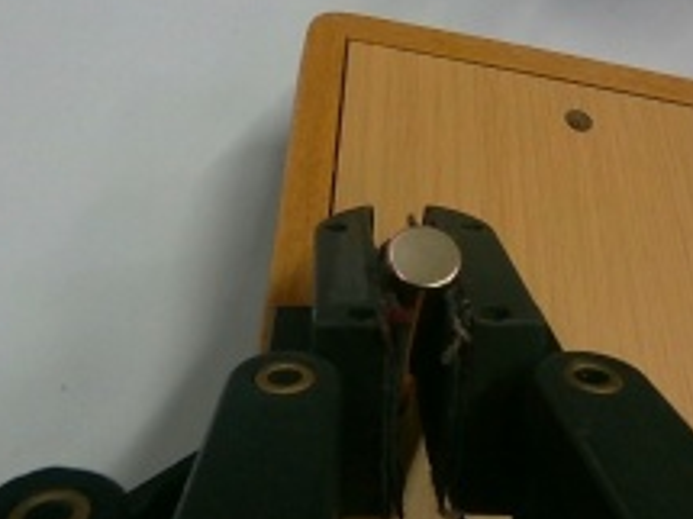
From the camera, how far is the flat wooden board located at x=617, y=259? Close to 11.3 centimeters.
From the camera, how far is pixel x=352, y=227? Close to 9.3 centimeters.
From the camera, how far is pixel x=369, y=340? Close to 7.6 centimeters.
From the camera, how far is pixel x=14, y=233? Close to 15.4 centimeters.
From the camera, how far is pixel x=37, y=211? Close to 15.8 centimeters.
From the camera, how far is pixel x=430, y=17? Close to 21.0 centimeters.
